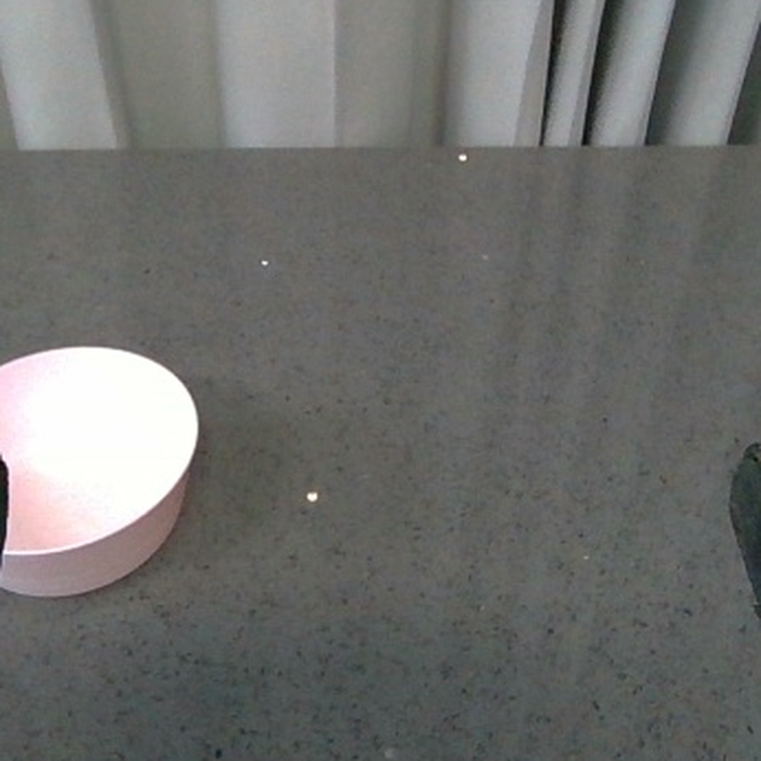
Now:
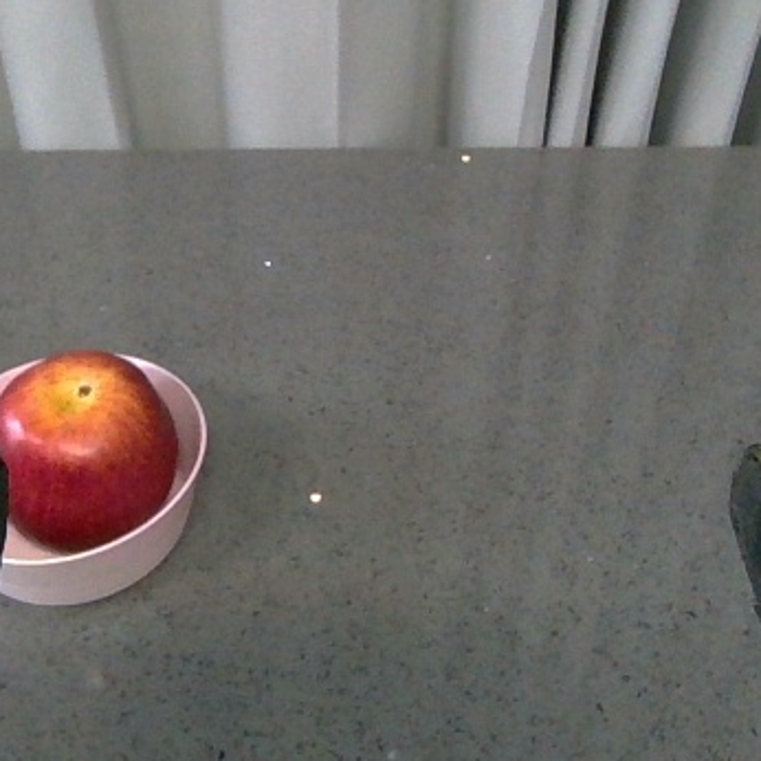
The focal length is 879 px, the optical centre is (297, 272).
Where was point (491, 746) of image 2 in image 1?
[487, 744]
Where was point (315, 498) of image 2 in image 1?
[312, 496]
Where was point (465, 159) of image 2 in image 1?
[462, 158]
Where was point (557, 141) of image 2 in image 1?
[554, 140]
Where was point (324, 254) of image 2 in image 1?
[321, 252]
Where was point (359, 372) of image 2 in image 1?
[356, 371]
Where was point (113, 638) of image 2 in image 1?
[109, 637]
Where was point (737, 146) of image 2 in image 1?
[734, 144]
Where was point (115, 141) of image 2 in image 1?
[112, 141]
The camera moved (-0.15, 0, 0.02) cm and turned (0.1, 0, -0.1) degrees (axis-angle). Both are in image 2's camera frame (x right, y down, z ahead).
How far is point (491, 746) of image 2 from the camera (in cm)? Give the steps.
Match in image 1: (487, 744)
Lens distortion: small
Without the rotation = (487, 744) rotated by (-0.1, 0, 0.1) degrees = (486, 746)
Disparity in x = 486 - 491 = -5 px, too small to triangulate
Estimated depth: about 30.6 cm
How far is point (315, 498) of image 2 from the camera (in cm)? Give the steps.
Match in image 1: (312, 496)
Lens distortion: small
Without the rotation = (312, 496) rotated by (-0.1, 0, 0.1) degrees = (312, 498)
Disparity in x = 312 - 315 = -3 px, too small to triangulate
Estimated depth: about 40.2 cm
